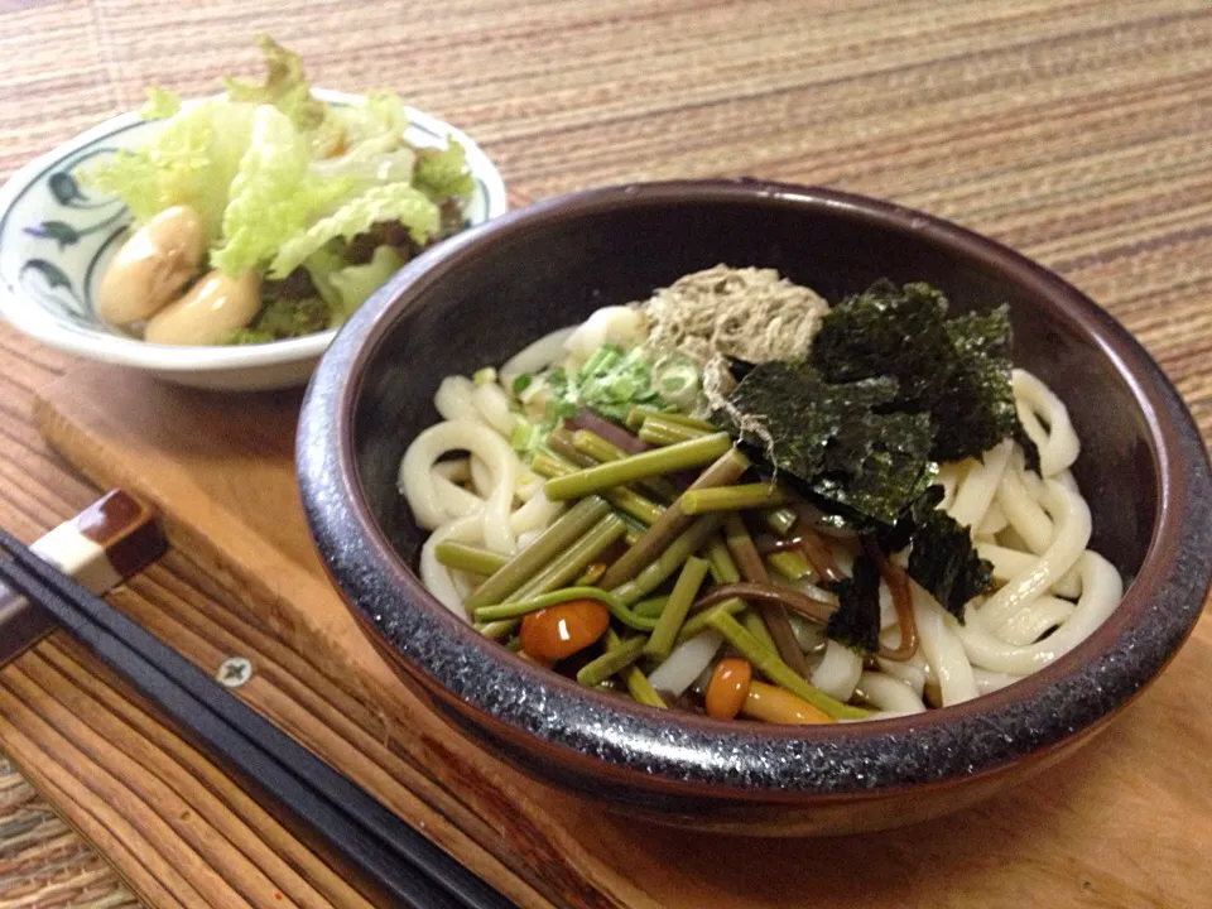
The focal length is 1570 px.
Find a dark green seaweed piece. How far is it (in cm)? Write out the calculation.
Position in the image: (835, 438)
Opposite edges: (736, 388), (928, 484)
Apparent size = sqrt((928 - 736)^2 + (484 - 388)^2) = 215 px
Real size: about 4.6 cm
Distance from the camera = focal length * real size / apparent size = 1570 * 4.6 / 215 = 33.6 cm
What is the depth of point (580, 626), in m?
0.329
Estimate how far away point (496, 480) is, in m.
0.380
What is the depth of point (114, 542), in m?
0.379
